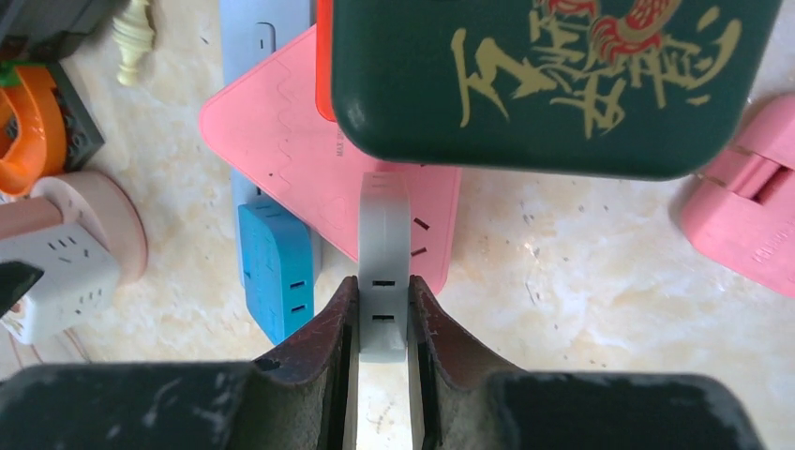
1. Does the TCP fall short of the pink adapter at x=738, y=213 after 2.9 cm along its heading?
nope
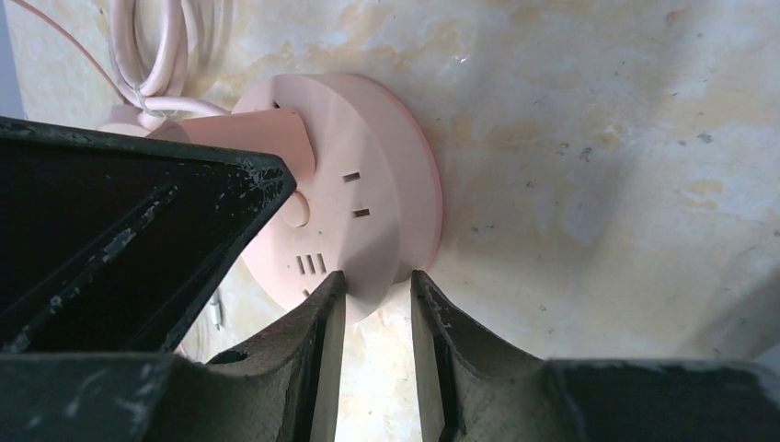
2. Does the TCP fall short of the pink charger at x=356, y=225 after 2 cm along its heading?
nope
